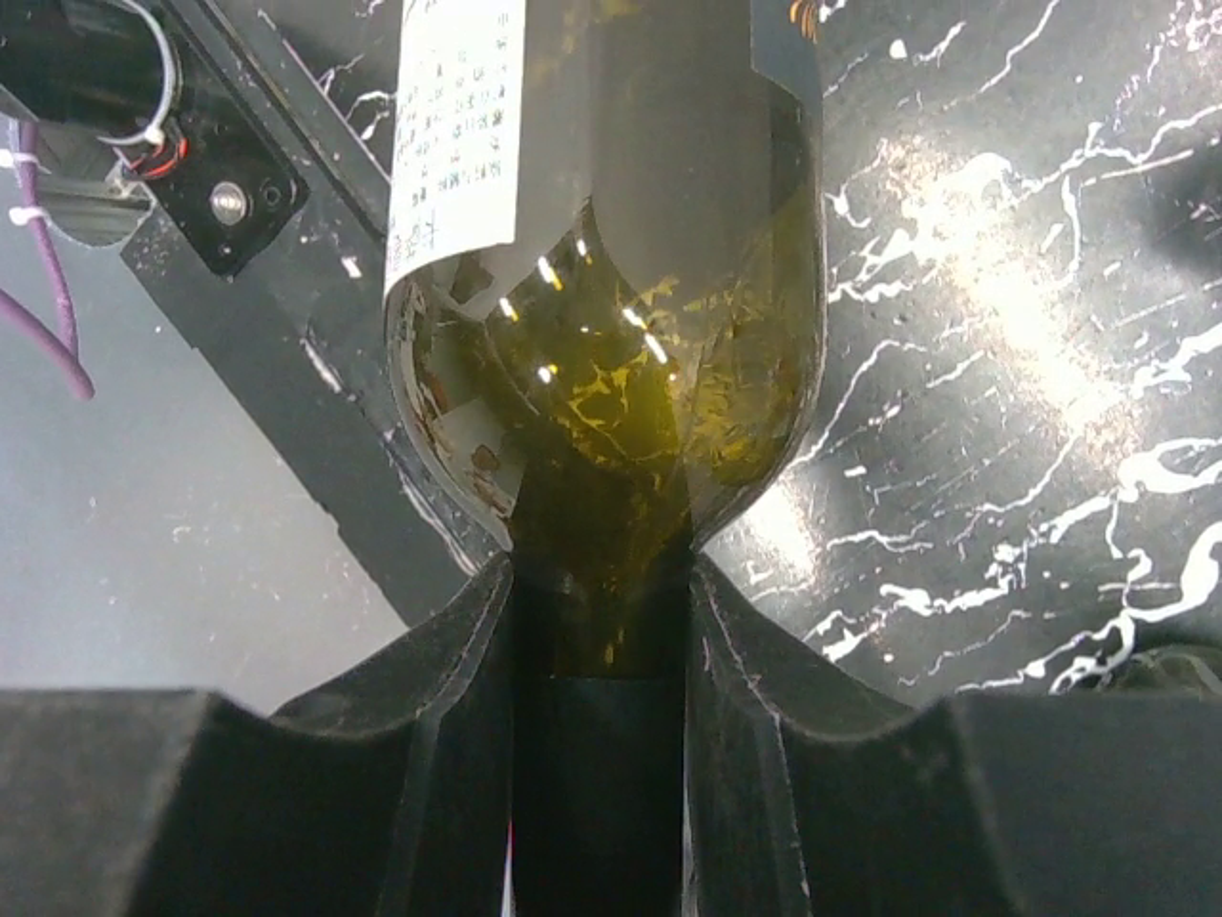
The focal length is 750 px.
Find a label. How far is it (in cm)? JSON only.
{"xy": [464, 48], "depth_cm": 10.4}
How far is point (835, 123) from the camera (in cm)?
29.1
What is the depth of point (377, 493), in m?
0.39
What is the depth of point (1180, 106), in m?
0.26
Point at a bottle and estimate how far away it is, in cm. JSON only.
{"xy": [604, 258], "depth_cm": 9.9}
